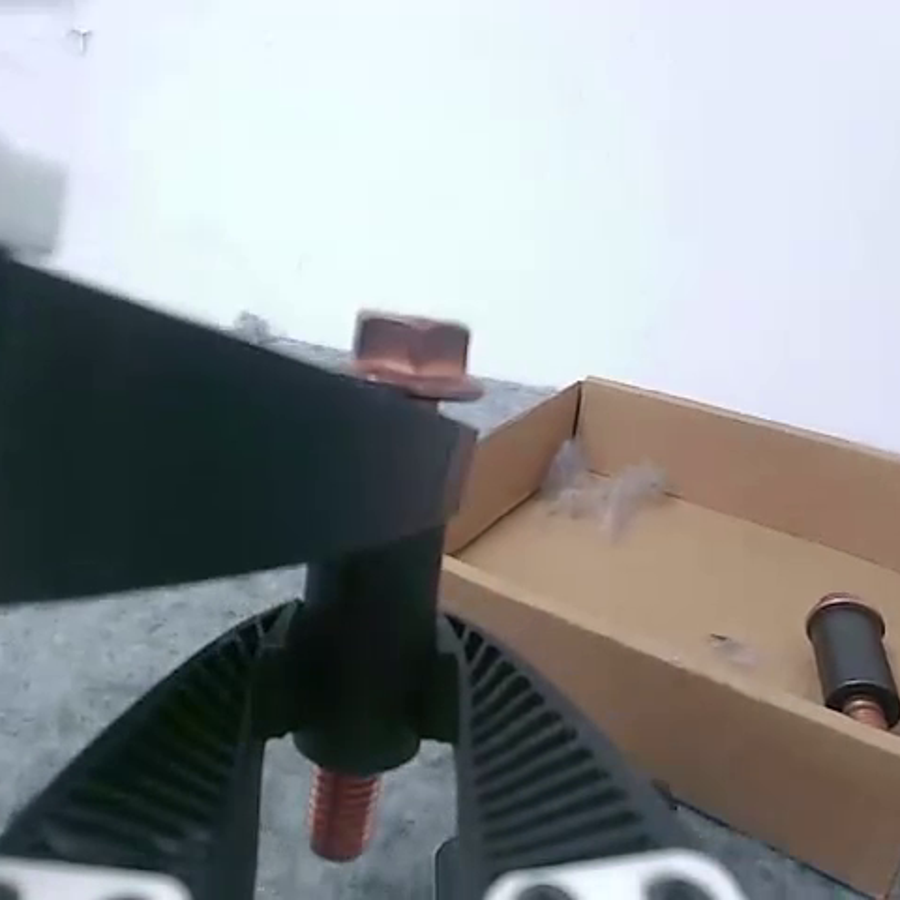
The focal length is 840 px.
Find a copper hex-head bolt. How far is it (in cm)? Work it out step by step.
Location: (413, 355)
Edge pixels: (355, 349), (465, 364)
Apparent size = sqrt((465 - 355)^2 + (364 - 349)^2) = 111 px
Actual size: about 1.5 cm
Distance = focal length * actual size / apparent size = 840 * 1.5 / 111 = 11.4 cm
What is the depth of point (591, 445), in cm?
35.9
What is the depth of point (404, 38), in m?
0.453
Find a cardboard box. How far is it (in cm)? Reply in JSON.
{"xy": [780, 516], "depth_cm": 31.8}
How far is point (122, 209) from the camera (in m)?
0.603
